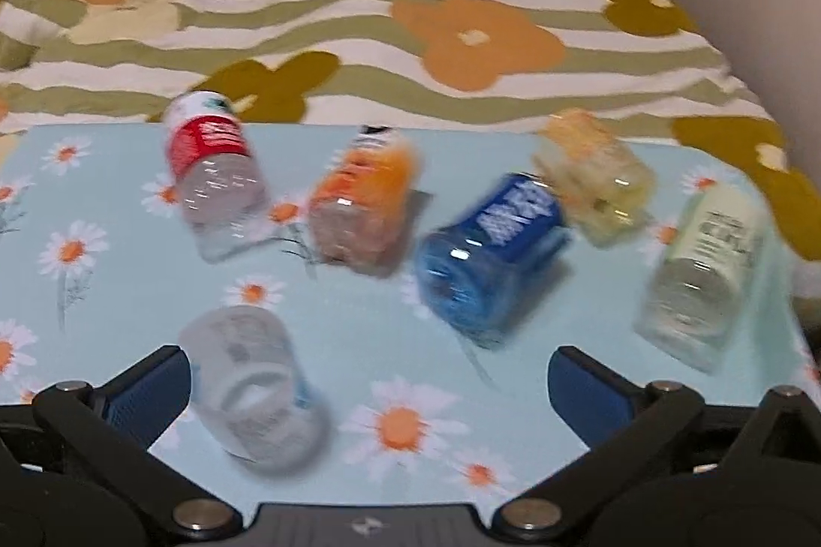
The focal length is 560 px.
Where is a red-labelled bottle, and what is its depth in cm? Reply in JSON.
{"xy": [210, 171], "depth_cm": 36.6}
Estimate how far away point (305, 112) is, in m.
0.738
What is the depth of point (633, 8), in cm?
91.2
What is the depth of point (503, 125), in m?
0.733
